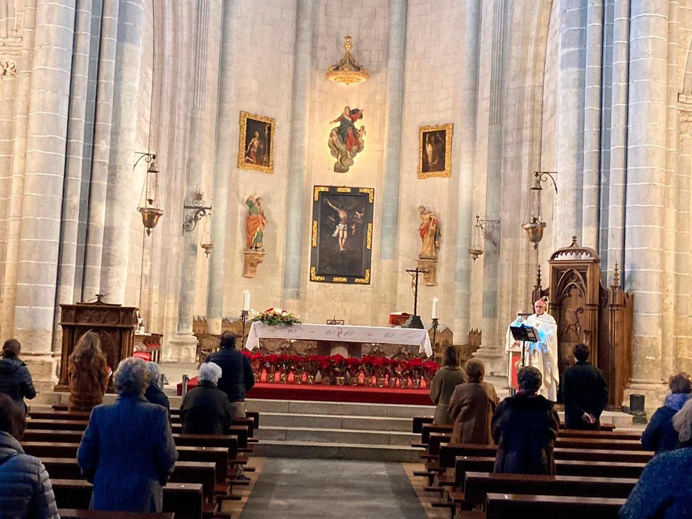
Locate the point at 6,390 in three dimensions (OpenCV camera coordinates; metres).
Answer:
(-2.82, 1.09, 7.44)

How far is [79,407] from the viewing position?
9328mm

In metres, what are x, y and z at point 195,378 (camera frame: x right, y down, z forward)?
(-2.39, 1.89, 14.26)

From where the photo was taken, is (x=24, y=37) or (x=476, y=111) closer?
(x=24, y=37)

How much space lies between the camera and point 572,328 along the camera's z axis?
1355cm

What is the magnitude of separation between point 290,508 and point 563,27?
10.4 metres

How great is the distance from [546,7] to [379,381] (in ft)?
35.1

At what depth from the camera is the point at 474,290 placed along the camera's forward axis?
73.2 ft

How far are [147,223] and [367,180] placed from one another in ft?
33.5

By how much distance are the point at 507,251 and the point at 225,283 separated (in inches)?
291

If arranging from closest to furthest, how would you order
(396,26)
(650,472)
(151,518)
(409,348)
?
1. (650,472)
2. (151,518)
3. (409,348)
4. (396,26)

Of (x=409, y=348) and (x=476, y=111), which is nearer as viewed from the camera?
(x=409, y=348)

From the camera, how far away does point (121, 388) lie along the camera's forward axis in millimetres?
4855

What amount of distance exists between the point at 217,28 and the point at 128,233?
30.9 ft

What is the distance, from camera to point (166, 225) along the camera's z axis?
2112cm

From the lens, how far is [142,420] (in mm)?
4770

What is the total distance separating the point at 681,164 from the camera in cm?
1464

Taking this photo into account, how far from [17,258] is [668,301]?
32.4 ft

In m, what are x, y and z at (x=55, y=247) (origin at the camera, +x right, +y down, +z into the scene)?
(-4.32, -0.18, 13.28)

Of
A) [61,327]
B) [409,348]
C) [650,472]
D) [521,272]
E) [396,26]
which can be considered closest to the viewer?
[650,472]

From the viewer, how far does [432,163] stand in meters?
24.2

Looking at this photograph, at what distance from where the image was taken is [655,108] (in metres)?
13.5

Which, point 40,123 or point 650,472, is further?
point 40,123
